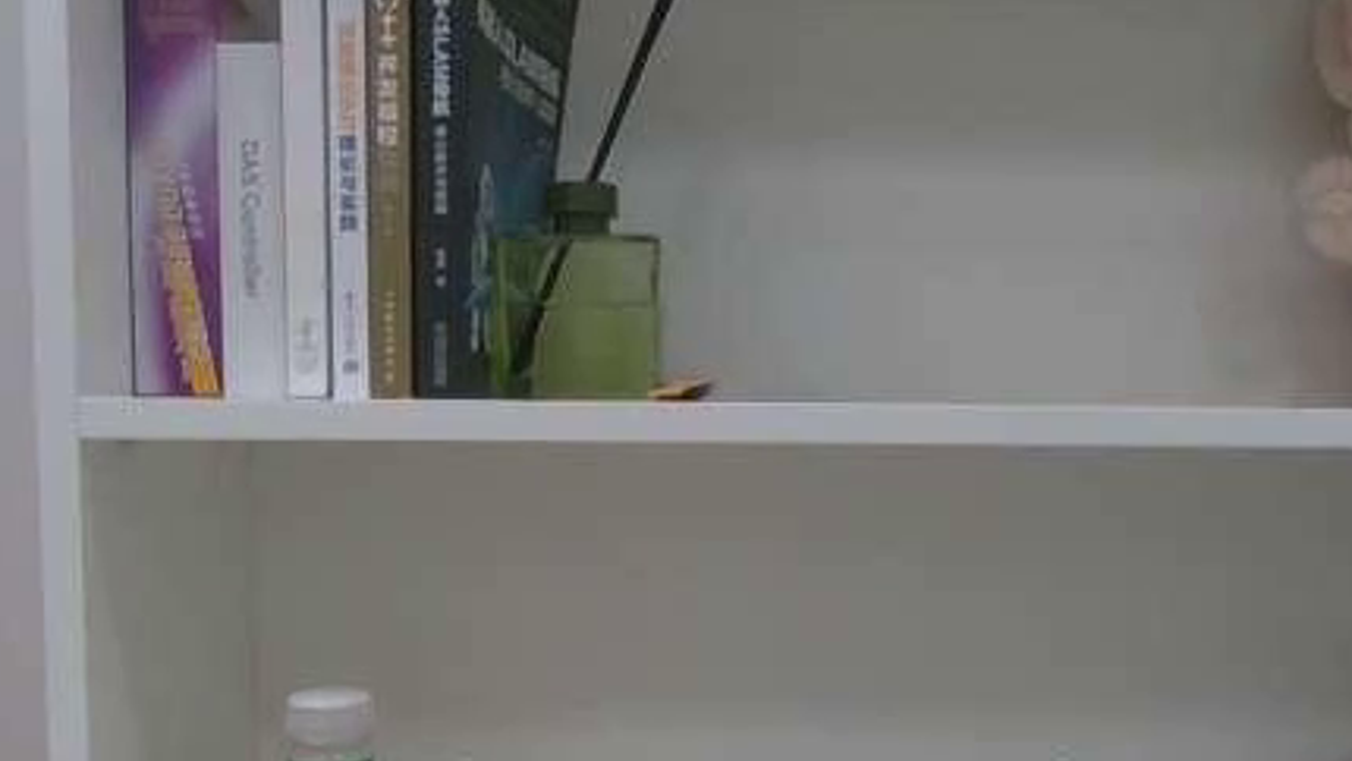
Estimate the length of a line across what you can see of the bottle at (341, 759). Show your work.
Real size ≈ 3.9 cm
Edges: (287, 759), (372, 759)
Apparent size = 372 - 287 = 85 px
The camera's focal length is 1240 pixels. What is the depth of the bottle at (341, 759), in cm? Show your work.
Depth = focal length · real size / apparent size = 1240 · 3.9 / 85 = 56.9 cm
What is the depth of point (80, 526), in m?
0.54
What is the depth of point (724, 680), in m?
0.81
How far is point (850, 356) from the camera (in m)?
0.79
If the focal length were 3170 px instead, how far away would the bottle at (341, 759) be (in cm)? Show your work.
Depth = focal length · real size / apparent size = 3170 · 3.9 / 85 = 145.4 cm
